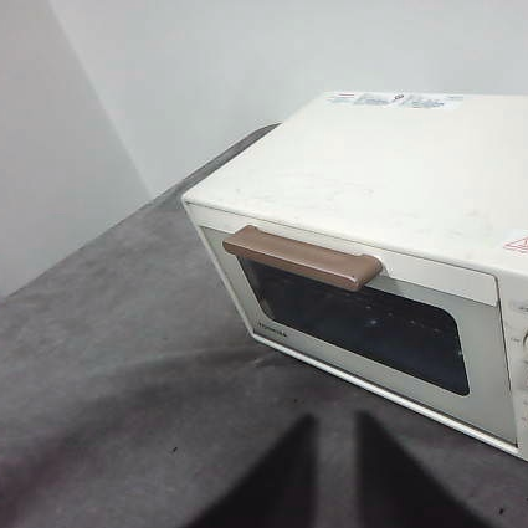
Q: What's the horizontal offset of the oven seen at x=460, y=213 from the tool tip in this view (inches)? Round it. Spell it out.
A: three inches right
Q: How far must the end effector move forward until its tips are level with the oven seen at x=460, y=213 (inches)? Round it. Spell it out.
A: nine inches
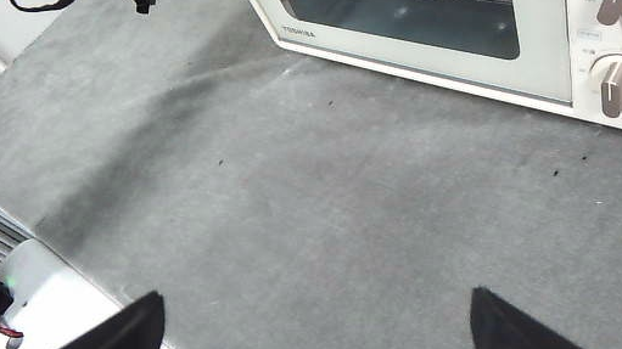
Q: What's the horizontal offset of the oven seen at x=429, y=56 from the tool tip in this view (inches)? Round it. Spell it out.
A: three inches right
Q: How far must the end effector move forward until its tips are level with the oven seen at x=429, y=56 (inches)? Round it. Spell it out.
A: thirteen inches
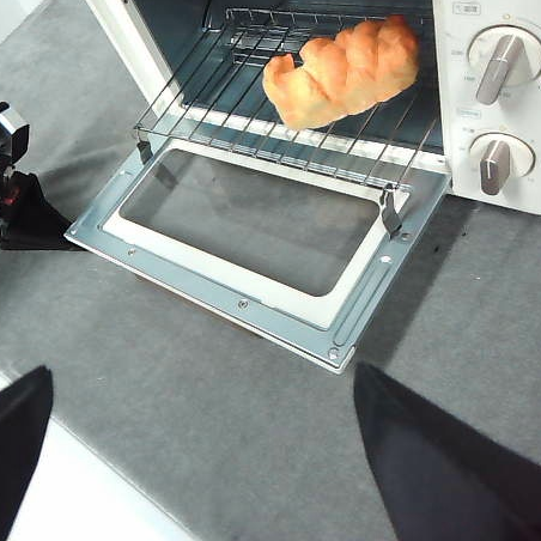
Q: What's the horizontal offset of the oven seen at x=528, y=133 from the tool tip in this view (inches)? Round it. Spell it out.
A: seven inches right
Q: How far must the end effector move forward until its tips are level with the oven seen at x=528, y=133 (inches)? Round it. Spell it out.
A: eight inches
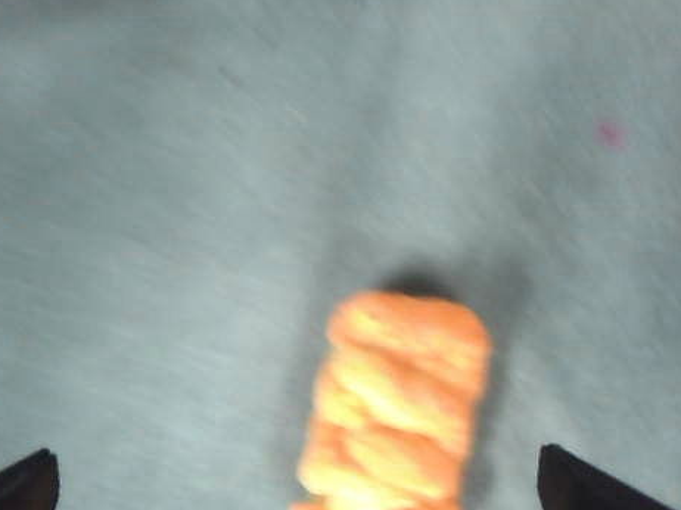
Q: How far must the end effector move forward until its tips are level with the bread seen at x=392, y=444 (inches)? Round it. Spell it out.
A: three inches
